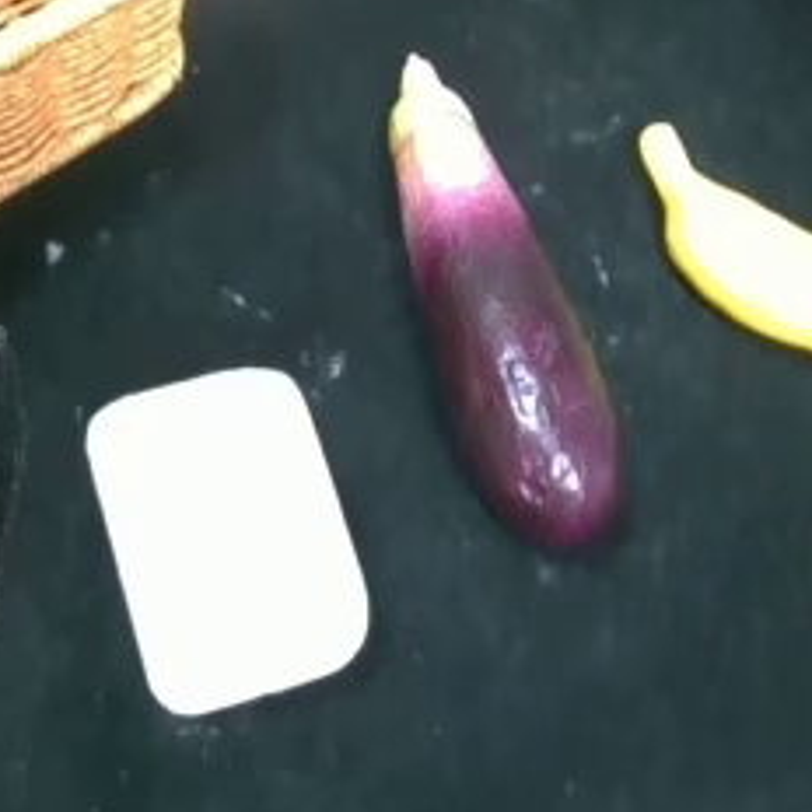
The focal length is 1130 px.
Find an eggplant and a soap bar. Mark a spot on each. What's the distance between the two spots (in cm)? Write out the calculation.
Eggplant: pixel (512, 362), depth ≈ 31.8 cm
Soap bar: pixel (229, 540), depth ≈ 29.3 cm
Gap in the image plane ≈ 9.0 cm
Depth gap = 31.8 - 29.3 = 2.5 cm
Distance = sqrt(gap in the image plane^2 + depth gap^2) = sqrt(9.0^2 + 2.5^2) = 9.3 cm
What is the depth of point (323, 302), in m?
0.35
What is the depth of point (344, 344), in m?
0.35
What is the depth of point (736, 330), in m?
0.38
